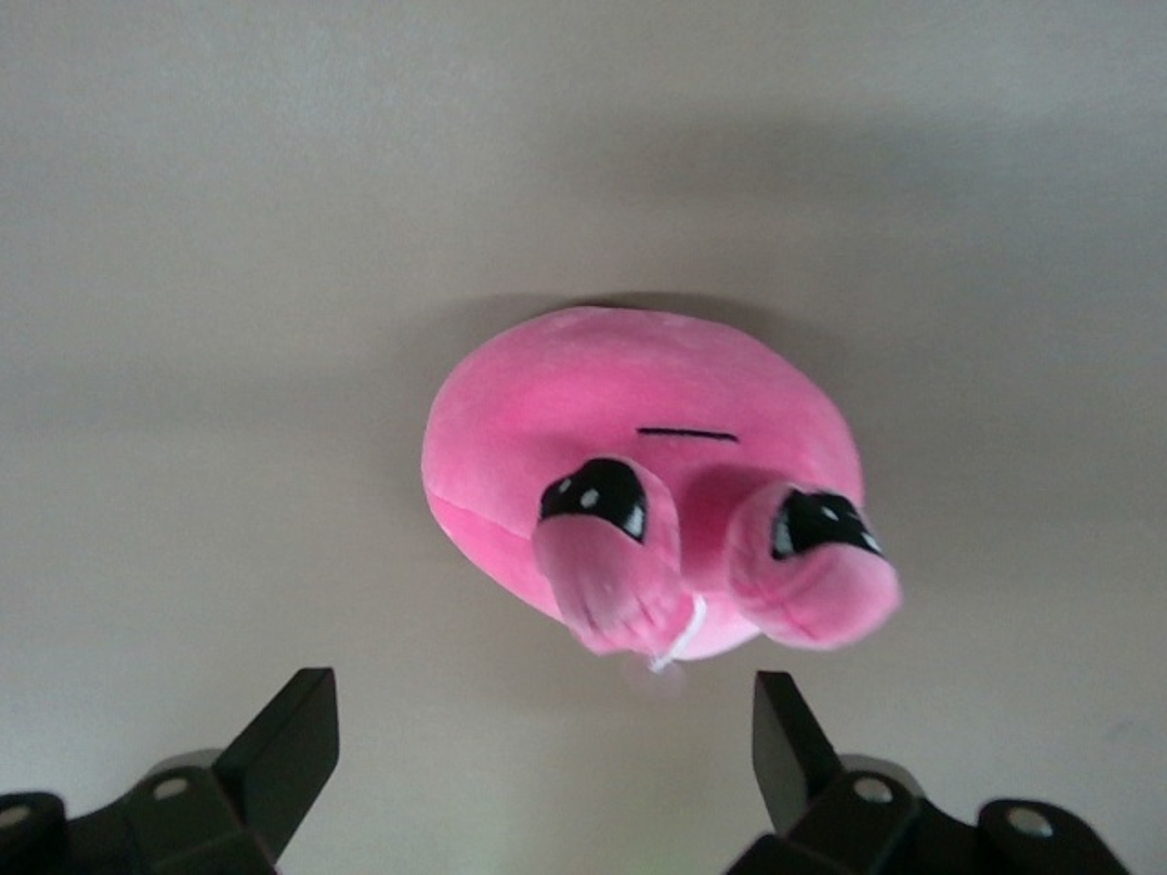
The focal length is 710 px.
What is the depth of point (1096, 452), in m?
0.393
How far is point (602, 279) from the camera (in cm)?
34.9
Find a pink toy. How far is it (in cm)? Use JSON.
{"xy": [639, 483], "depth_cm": 21.1}
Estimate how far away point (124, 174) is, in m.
0.325
